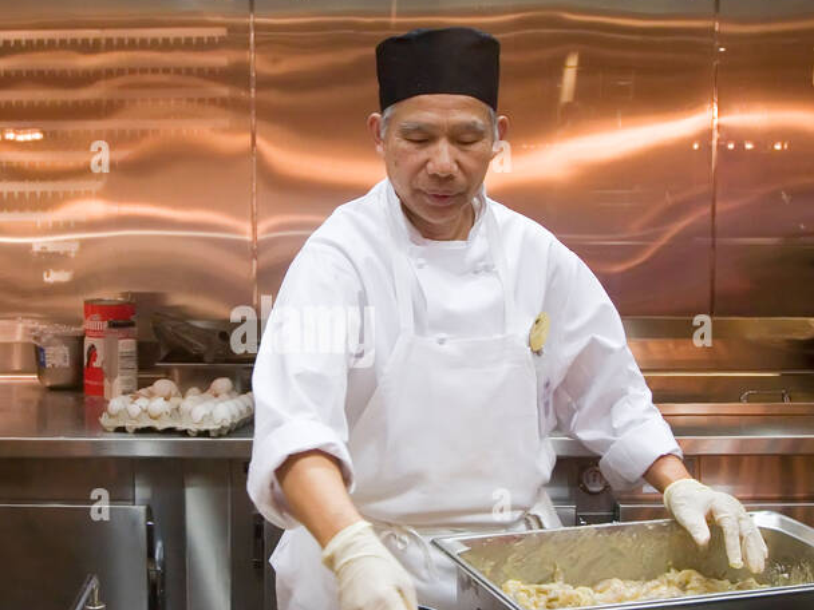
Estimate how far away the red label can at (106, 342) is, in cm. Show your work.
Opposite edges: (108, 299), (108, 399)
Real span ≈ 29.4 cm
Span in pixels = 399 - 299 = 100 px
Focal length ≈ 1370 px
Distance = focal length × real span / span in pixels = 1370 × 29.4 / 100 = 402.8 cm
